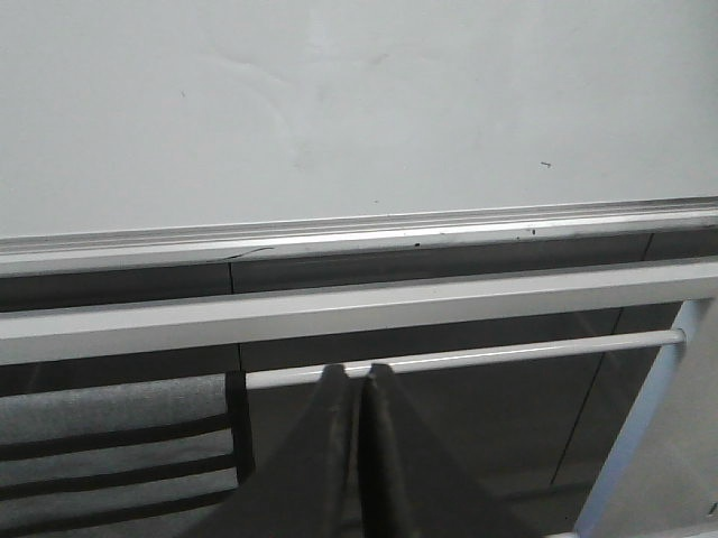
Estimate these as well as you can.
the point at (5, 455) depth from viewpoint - 0.318 m
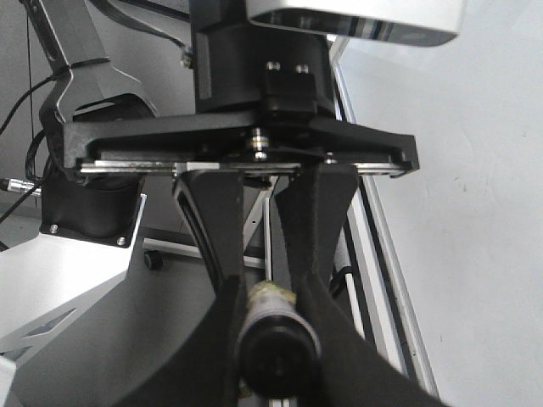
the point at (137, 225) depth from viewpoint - 0.461 m
